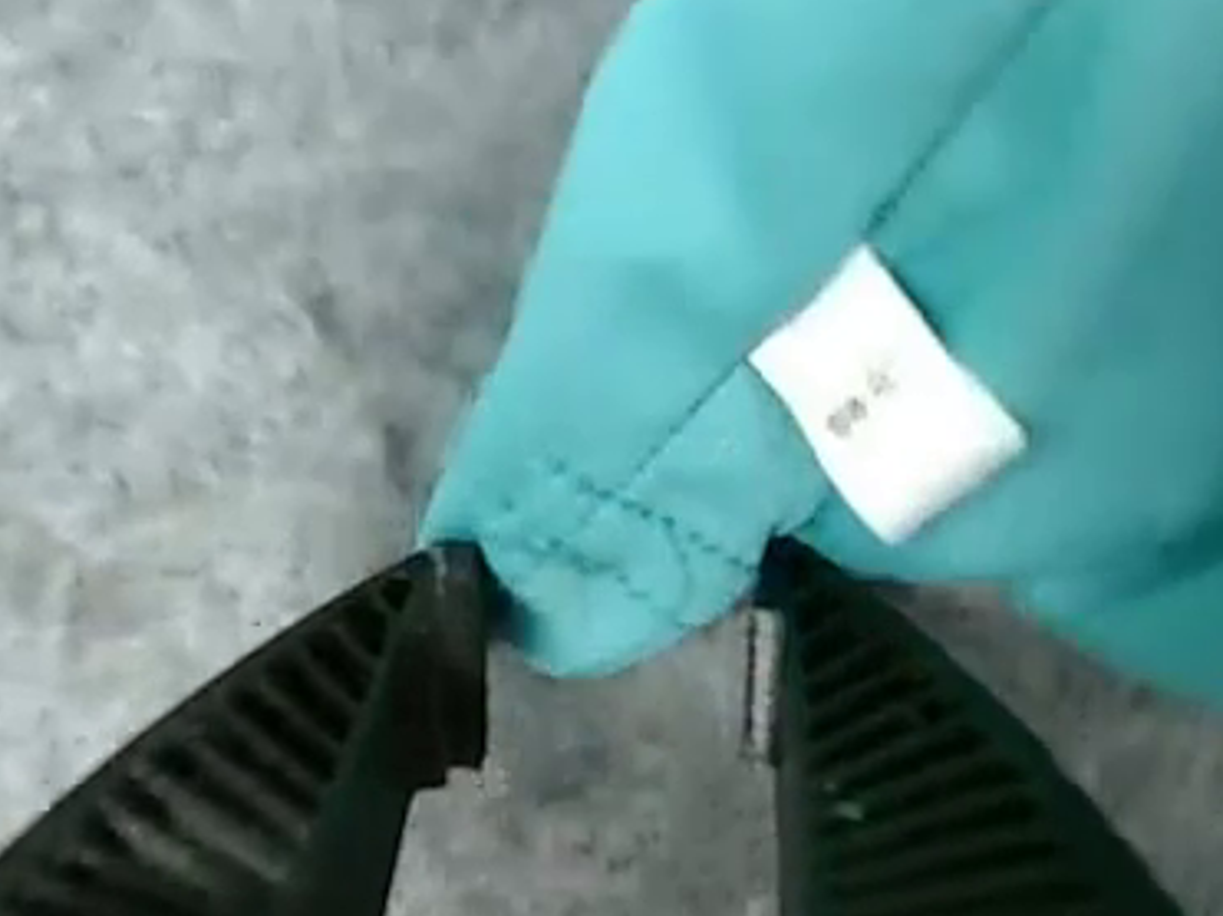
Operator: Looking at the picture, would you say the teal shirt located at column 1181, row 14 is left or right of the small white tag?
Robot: Right.
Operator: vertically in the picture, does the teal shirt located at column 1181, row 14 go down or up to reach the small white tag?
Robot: Down.
